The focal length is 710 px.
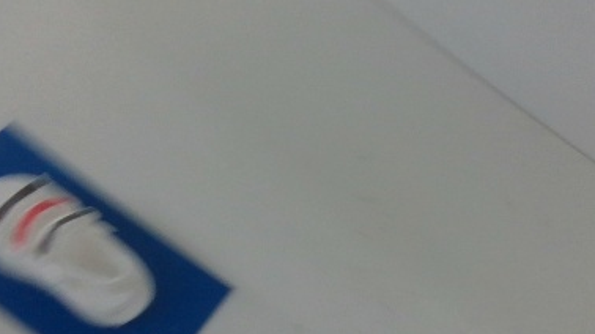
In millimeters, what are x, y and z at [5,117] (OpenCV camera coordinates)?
(-207, -35, 523)

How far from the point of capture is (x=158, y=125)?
0.550 meters

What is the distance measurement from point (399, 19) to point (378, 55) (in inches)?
1.85

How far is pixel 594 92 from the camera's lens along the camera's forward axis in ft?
1.895

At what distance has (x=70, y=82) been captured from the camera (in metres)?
0.548

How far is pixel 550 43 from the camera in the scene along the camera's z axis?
1.872 ft

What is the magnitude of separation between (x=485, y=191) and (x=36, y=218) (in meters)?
0.351

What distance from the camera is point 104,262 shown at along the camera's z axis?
462mm

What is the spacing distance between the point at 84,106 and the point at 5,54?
0.224 feet

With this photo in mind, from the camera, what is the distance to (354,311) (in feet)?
1.694

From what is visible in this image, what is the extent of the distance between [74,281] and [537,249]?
14.31 inches

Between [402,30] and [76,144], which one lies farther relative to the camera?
[402,30]

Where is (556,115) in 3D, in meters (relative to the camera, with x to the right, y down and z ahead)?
(0.227, -0.045, 0.618)

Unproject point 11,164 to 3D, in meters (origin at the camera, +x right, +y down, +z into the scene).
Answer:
(-0.197, -0.001, 0.506)

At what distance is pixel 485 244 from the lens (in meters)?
0.570

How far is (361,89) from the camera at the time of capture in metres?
0.611

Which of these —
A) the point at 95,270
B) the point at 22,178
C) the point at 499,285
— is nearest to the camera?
the point at 95,270

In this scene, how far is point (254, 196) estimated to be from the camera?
54.2 cm

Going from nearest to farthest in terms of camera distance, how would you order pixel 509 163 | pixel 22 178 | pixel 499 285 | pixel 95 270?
1. pixel 95 270
2. pixel 22 178
3. pixel 499 285
4. pixel 509 163

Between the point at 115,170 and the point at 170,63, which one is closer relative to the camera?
the point at 115,170

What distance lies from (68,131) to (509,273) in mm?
356

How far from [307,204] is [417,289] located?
0.107 meters

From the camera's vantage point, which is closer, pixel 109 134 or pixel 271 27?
pixel 109 134
